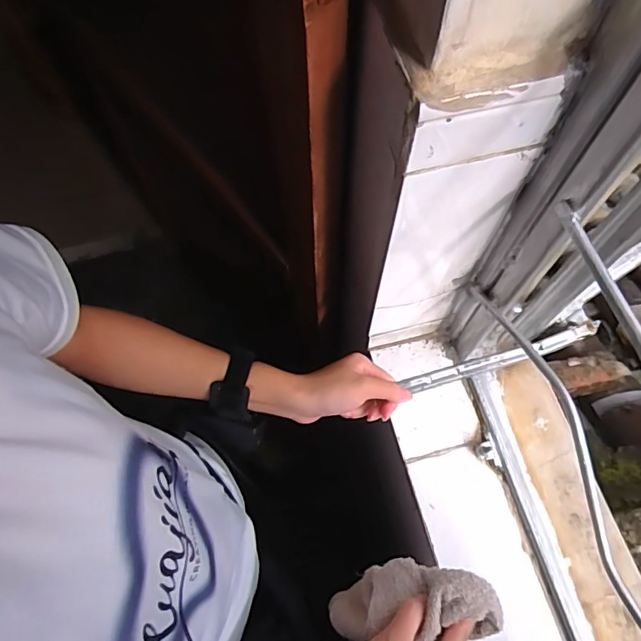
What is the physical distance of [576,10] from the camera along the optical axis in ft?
0.830

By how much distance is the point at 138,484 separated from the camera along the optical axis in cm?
27.8

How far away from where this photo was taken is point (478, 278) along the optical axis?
486 mm

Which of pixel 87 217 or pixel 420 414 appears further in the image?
pixel 87 217

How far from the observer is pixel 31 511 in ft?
0.713

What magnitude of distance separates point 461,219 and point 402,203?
0.067 meters

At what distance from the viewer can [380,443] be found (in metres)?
0.571

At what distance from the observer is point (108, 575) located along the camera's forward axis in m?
0.240

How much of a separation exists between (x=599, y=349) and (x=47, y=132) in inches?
81.54

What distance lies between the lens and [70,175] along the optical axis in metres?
1.803

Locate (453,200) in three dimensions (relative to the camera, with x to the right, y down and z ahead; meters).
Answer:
(0.097, -0.088, 0.356)

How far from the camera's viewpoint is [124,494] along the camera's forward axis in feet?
0.869

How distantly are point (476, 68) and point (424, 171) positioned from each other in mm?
68

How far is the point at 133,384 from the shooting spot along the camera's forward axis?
1.422 ft

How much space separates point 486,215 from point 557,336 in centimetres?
24.5

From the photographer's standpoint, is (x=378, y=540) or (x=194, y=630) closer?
(x=194, y=630)

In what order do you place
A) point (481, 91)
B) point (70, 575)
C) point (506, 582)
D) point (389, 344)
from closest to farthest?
point (70, 575) → point (481, 91) → point (506, 582) → point (389, 344)

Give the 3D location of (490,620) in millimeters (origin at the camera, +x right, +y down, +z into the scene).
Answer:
(126, 223, 360)

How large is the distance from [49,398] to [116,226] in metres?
1.689

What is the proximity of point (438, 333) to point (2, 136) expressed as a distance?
1.847 metres

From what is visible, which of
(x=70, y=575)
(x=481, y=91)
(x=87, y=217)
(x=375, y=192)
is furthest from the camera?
(x=87, y=217)

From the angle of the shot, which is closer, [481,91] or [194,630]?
[481,91]

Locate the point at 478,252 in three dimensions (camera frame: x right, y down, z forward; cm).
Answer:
(14.5, -6.3, 44.6)
